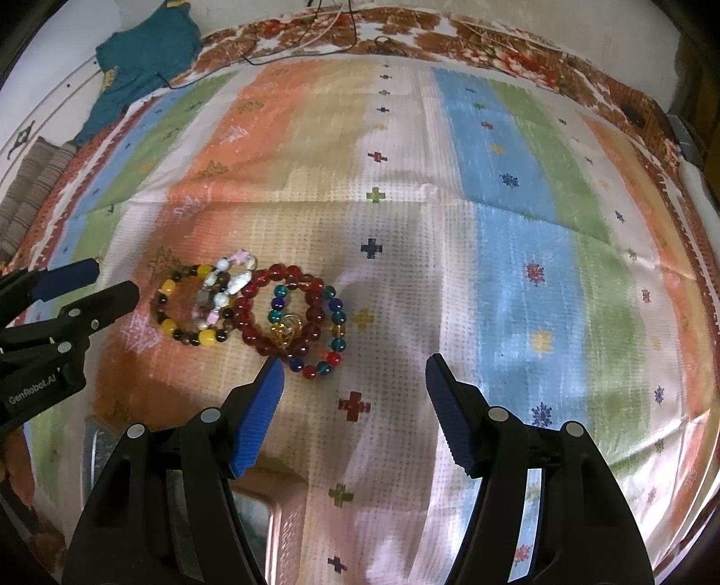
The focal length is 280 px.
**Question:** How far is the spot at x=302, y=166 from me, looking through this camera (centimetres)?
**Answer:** From where the picture was taken, the spot at x=302, y=166 is about 25.2 centimetres away.

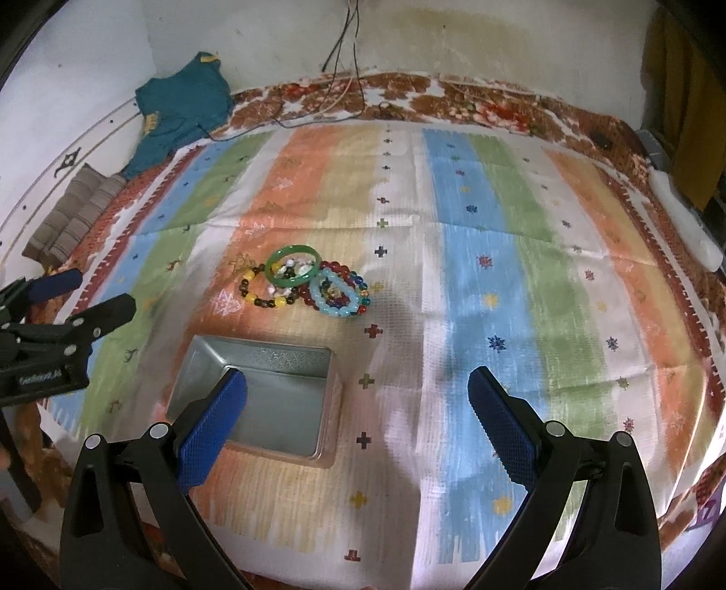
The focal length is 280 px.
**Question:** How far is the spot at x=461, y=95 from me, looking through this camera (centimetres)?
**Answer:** From where the picture was taken, the spot at x=461, y=95 is about 67.3 centimetres away.

